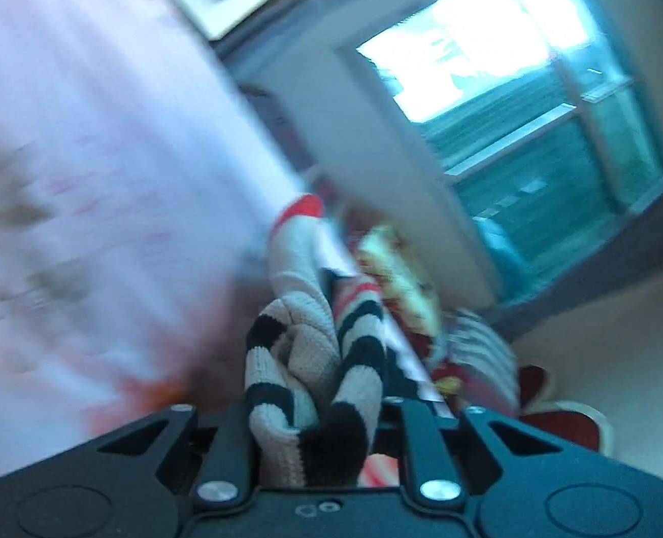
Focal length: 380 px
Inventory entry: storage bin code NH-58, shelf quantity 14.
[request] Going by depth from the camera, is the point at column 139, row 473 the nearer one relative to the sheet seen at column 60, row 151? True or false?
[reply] true
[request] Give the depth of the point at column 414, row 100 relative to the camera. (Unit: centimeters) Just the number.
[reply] 174.3
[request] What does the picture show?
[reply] A tilted, blurry view of a room from a gripper holding striped knitted fabric over a pale patterned sheet, with a window and a pile of colorful items beyond.
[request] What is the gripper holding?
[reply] Striped knitted fabric, possibly a sock
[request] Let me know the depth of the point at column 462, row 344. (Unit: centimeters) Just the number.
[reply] 153.4
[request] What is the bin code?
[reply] NH-58
